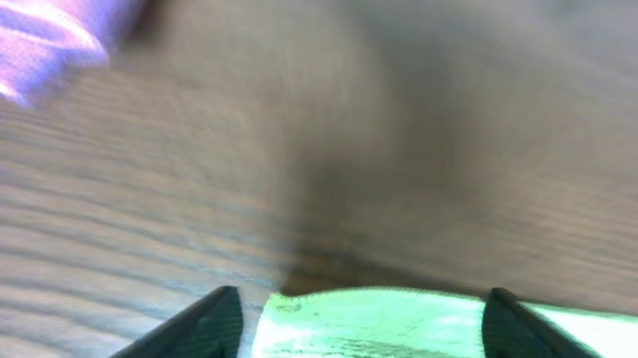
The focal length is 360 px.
the purple cloth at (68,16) L/R of the fingertips:
left
end effector to the purple cloth axial:
8.4cm
the purple cloth up/down from approach axis (gripper frame):
6.8cm up
